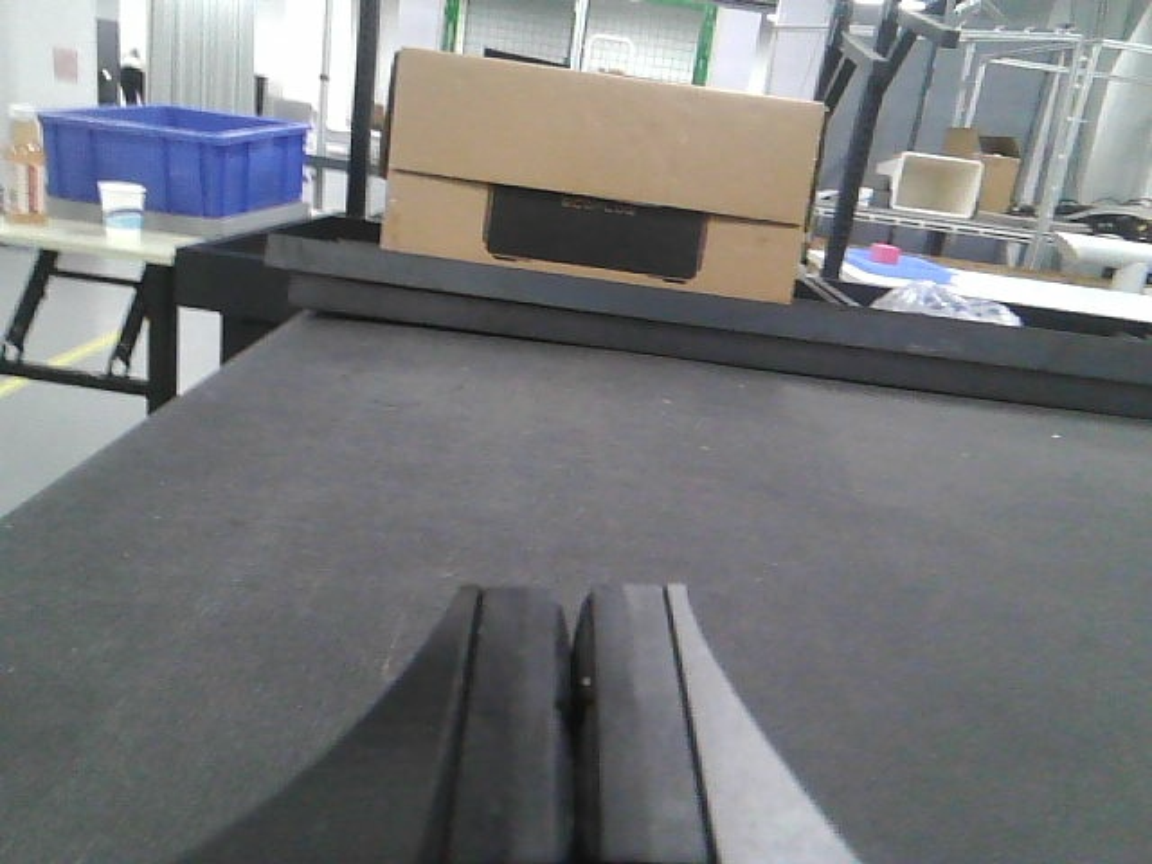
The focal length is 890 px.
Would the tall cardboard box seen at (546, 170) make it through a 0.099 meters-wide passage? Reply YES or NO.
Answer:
NO
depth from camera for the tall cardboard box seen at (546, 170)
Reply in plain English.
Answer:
I'd say 0.94 meters.
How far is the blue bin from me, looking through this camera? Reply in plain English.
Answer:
I'd estimate 1.46 meters.
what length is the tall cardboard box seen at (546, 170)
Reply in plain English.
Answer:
About 0.46 meters.
